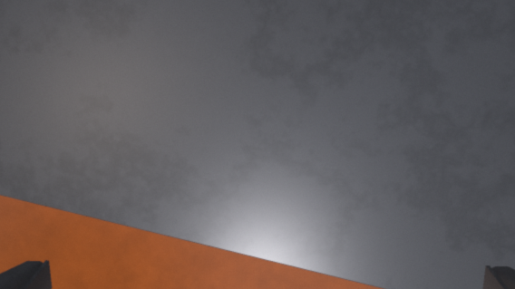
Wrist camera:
Input: Exercise: find the lateral displacement from the fingertips to the spot at (331, 106). Give it in centimeters. Format: JSON Use signs: + is right.
Output: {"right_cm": 5.6}
Input: Follow the gripper's pointing line: does it get within 3.5 cm of the spot at (318, 135)? Format: JSON
Output: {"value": false}
Input: How far are the fingers' ends from the spot at (357, 160)? Give it in centimeters. Format: JSON
Output: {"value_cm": 31.7}
